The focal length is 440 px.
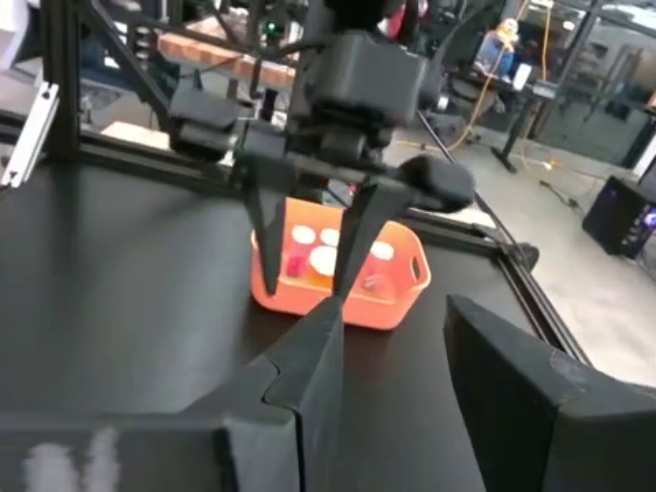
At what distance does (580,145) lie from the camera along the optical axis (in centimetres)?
454.5

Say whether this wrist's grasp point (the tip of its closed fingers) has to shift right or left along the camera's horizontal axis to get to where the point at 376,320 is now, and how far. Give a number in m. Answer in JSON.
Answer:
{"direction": "right", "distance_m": 0.036}

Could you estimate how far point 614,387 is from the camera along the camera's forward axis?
0.060 meters

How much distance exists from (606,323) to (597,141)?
10.049ft

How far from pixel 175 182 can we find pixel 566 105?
15.504 ft

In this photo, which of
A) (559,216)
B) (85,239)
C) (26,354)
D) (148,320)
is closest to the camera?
(26,354)

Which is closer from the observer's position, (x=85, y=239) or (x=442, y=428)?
(x=442, y=428)

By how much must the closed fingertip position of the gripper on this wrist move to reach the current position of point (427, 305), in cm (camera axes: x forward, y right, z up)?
(47.0, 11.2, -6.0)

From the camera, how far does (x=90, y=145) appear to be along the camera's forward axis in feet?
2.289

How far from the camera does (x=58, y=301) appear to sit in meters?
0.436

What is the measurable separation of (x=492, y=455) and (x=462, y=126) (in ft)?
15.299

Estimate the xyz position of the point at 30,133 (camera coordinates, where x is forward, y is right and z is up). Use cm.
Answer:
(60.6, -38.7, 14.7)

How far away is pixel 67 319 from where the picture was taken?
1.381 feet

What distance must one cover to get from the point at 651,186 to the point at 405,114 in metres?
3.630

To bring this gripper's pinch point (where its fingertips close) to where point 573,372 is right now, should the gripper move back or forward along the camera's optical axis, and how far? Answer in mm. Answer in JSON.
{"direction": "back", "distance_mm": 44}

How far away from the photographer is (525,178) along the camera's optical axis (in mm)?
4110

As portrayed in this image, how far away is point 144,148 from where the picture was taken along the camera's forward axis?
720mm

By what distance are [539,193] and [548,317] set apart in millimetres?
3657

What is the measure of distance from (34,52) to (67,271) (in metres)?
2.202

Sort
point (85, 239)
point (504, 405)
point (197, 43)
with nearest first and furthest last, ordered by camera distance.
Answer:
point (504, 405) < point (85, 239) < point (197, 43)

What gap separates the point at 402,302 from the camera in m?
0.476

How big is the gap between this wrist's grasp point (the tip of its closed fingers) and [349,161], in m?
0.167

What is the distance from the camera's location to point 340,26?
0.257 metres

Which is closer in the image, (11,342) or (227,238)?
(11,342)

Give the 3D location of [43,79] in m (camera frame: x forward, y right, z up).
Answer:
(0.627, -0.385, 0.226)

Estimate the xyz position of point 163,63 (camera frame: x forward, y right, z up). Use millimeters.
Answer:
(1646, -593, 661)

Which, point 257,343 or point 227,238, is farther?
point 227,238
